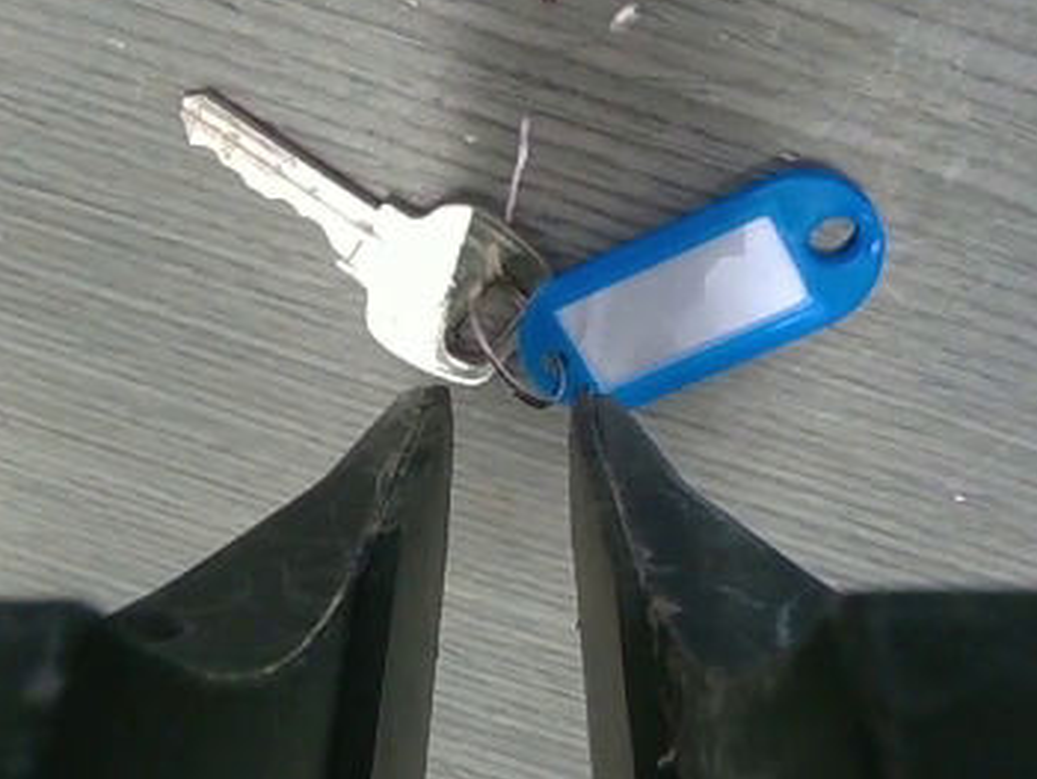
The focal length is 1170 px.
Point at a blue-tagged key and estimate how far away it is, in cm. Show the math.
Position in the image: (771, 262)
Edges: (528, 377), (877, 214)
Size in the image = √((877 - 528)² + (377 - 214)²) = 385 px
Actual size ≈ 4.9 cm
Depth = focal length × actual size / size in the image = 1170 × 4.9 / 385 = 14.9 cm
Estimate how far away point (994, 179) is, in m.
0.140
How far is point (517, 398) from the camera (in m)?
0.159
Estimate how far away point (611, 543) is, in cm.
9.4
